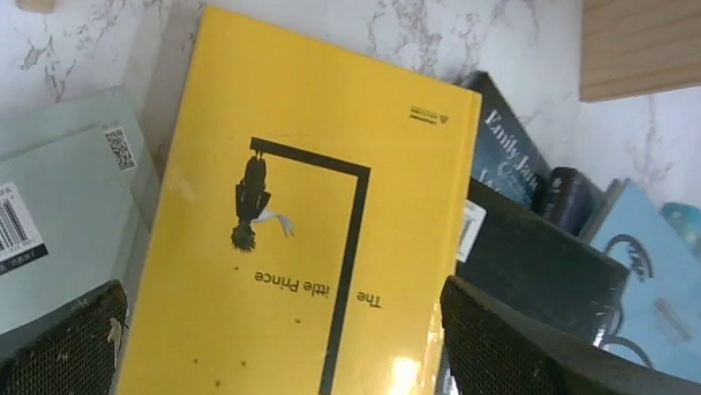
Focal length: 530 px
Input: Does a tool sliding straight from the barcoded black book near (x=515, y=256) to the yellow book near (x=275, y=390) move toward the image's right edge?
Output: no
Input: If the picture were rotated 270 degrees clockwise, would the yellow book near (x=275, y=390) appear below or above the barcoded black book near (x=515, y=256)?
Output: below
